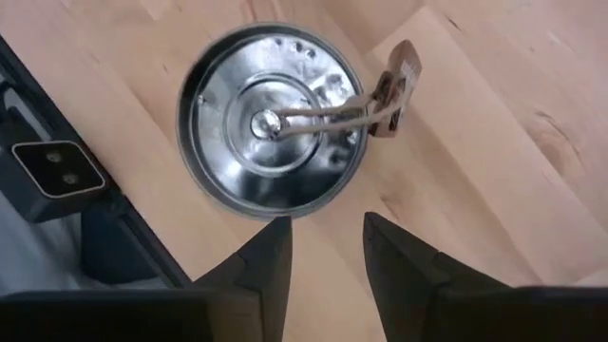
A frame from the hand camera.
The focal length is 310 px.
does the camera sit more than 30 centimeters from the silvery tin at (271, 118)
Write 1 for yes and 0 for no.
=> 0
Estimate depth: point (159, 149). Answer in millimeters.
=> 222 millimeters
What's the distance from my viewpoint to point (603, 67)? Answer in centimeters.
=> 17.3 centimeters
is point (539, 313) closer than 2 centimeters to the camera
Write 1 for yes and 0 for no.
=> 0
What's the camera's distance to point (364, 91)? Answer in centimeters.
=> 19.3 centimeters
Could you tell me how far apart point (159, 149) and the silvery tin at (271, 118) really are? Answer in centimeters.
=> 9.2 centimeters
